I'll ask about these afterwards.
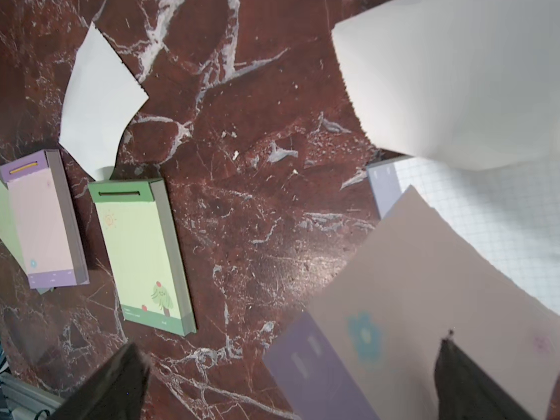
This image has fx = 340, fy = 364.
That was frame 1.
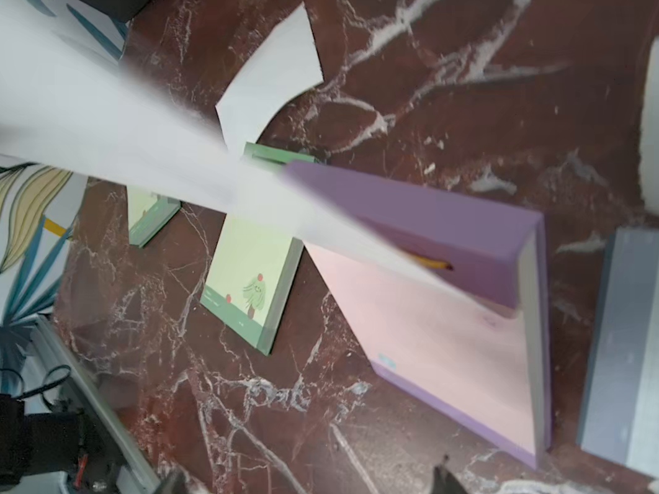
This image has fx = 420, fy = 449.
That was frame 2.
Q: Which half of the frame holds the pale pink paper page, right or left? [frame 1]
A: Left.
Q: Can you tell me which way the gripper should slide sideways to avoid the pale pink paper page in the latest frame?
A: Left.
